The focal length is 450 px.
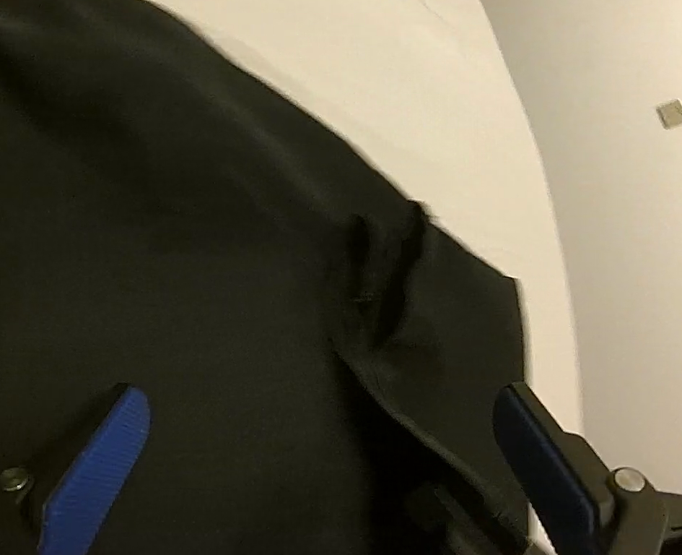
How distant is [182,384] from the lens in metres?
0.129

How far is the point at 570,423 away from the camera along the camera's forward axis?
432 mm

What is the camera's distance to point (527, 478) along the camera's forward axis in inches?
3.45

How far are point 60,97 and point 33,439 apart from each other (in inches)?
3.89

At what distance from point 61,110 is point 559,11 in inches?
84.84

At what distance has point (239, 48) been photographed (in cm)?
20.3

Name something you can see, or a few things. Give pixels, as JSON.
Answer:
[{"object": "pants", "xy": [67, 193]}]

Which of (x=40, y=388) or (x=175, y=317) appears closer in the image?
(x=40, y=388)

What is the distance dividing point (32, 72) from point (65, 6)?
3.2 cm

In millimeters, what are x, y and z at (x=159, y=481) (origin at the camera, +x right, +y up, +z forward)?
(-52, -61, 114)

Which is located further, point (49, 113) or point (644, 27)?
point (644, 27)

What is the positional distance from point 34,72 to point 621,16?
2110 mm

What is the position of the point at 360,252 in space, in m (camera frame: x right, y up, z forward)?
(0.009, 0.011, 0.206)

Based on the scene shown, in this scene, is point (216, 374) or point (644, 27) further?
point (644, 27)

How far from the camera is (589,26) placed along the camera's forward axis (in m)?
1.483

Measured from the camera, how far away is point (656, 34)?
1.294 meters

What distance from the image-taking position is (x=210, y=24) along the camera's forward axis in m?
0.190

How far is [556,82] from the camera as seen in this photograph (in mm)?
1564
